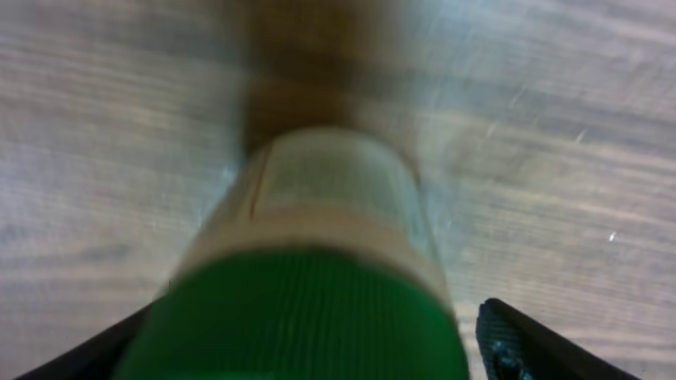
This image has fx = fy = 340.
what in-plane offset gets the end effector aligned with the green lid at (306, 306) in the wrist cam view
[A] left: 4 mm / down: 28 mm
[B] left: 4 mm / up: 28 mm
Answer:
B
